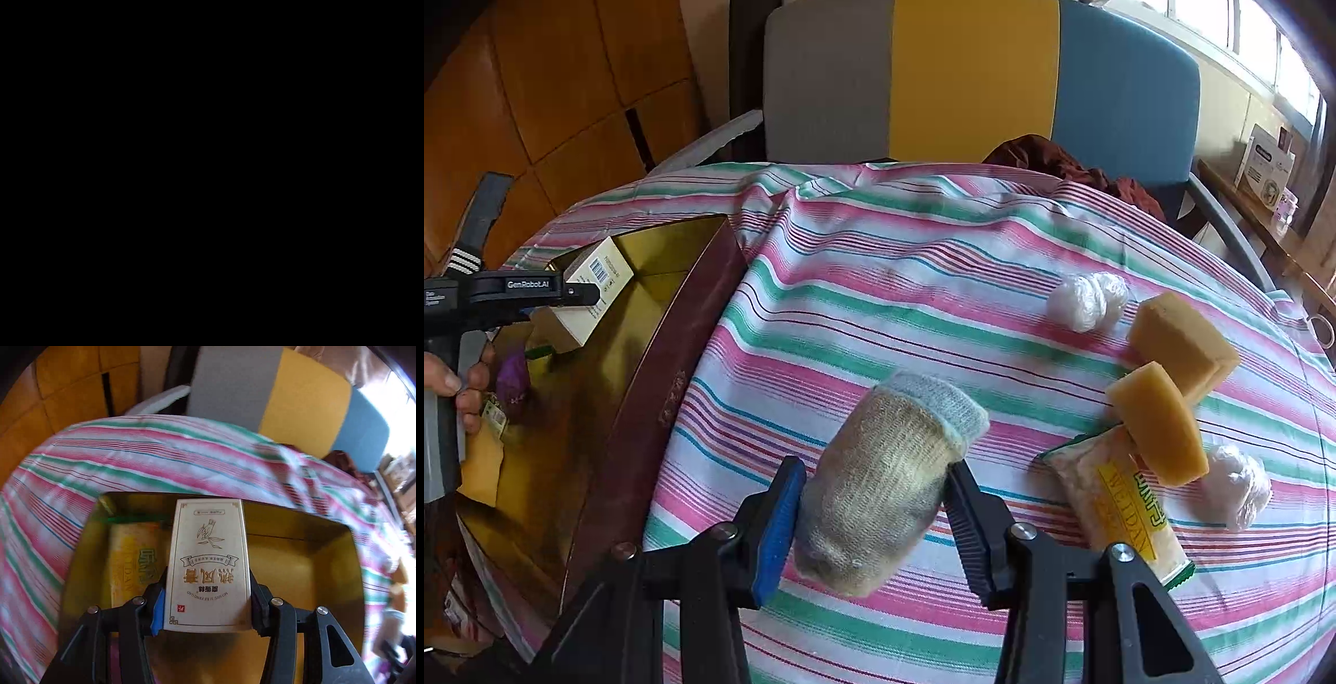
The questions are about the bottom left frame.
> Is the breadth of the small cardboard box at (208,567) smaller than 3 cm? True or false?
False
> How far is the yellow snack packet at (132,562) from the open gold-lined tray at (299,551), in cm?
17.9
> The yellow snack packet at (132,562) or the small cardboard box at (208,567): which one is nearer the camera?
small cardboard box
